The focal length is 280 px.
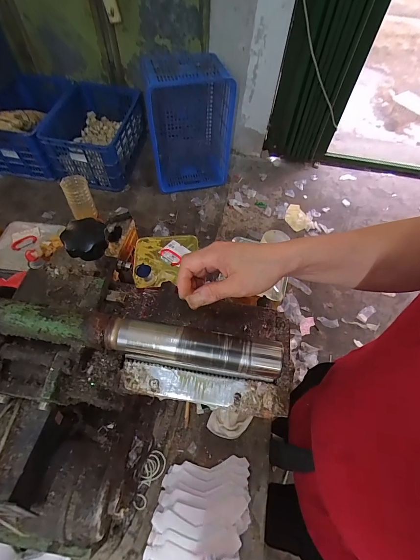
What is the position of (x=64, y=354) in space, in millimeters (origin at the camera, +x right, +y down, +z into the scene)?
(-148, 76, 286)

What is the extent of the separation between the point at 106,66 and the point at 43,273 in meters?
1.75

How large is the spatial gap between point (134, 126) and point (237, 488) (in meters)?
1.88

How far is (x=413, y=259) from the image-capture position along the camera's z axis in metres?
0.29

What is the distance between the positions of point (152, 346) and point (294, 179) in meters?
1.91

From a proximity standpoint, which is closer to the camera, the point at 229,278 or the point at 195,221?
the point at 229,278

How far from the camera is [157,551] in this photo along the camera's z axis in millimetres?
373

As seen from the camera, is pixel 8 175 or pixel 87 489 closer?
pixel 87 489

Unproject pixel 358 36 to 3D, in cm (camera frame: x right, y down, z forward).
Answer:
(91.0, -149.6, 173.2)

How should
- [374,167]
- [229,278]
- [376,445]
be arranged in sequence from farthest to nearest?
[374,167]
[229,278]
[376,445]

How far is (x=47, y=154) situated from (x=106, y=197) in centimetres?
36.3

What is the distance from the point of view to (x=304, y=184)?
1.91 meters

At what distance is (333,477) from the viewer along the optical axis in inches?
9.84

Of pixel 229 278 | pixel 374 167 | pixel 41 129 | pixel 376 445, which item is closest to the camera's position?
pixel 376 445

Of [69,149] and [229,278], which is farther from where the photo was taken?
[69,149]

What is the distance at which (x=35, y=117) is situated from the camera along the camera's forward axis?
157.0cm

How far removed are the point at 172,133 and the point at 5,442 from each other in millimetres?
1791

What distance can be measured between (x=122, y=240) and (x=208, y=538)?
3.065 feet

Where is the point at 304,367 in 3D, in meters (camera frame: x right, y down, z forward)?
(0.412, 0.384, 1.233)

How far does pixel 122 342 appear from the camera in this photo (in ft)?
0.94

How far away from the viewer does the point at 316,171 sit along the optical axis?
2.01 m

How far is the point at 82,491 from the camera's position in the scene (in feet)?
0.97

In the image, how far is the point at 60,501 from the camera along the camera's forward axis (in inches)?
11.32
